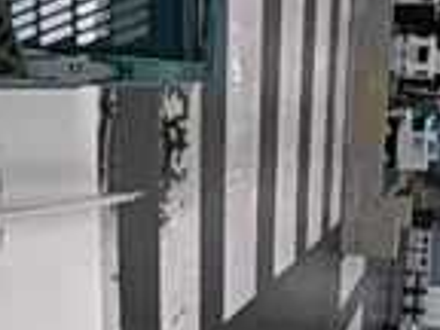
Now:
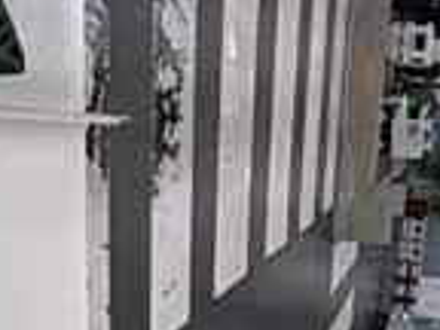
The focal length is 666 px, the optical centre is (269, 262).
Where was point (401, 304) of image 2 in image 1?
[410, 315]
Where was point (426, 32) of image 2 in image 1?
[428, 44]
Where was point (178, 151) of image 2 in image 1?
[185, 178]
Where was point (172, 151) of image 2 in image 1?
[179, 178]
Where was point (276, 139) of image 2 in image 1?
[282, 158]
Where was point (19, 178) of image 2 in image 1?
[35, 267]
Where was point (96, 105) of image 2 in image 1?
[103, 138]
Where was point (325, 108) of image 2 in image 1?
[330, 124]
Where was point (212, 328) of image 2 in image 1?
out of view
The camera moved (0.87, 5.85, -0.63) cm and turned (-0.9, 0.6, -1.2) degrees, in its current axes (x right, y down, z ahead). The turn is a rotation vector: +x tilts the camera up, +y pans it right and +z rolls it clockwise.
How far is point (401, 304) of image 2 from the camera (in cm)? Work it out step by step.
Match in image 1: (410, 315)
Lens distortion: small
Without the rotation = (410, 315) rotated by (0.9, -0.6, 1.2) degrees = (402, 307)
Parallax in y = 307 − 304 = 3 px, too small to triangulate
Depth ≈ 1419.6 cm
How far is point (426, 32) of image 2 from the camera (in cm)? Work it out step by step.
Match in image 1: (428, 44)
Lens distortion: small
Without the rotation = (428, 44) rotated by (0.9, -0.6, 1.2) degrees = (426, 36)
Parallax in y = 36 − 32 = 4 px, too small to triangulate
Depth ≈ 869.8 cm
